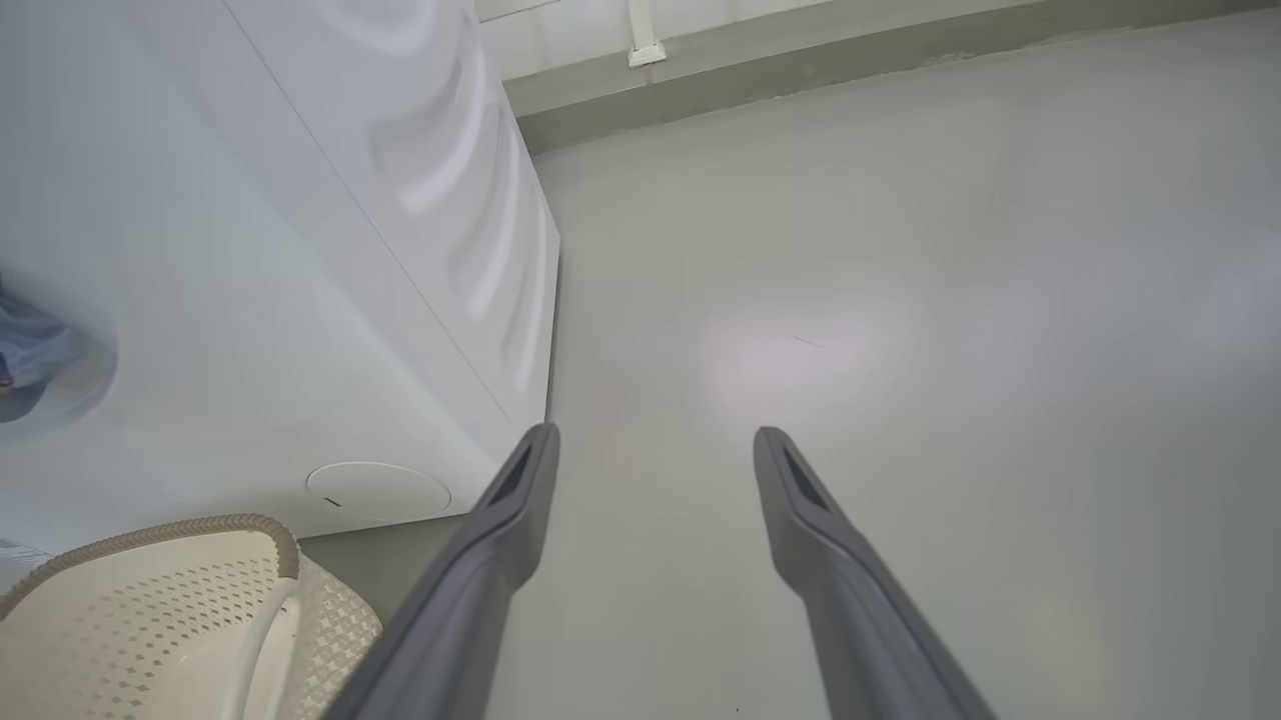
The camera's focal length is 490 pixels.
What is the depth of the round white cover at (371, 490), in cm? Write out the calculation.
Real span ≈ 10.3 cm
Opposite edges: (308, 475), (446, 509)
Apparent span = √((446 - 308)² + (509 - 475)²) = 142 px
Distance from the camera = focal length × real span / apparent span = 490 × 10.3 / 142 = 35.5 cm
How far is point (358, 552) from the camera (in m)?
0.425
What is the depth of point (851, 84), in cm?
76.0
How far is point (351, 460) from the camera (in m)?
0.331
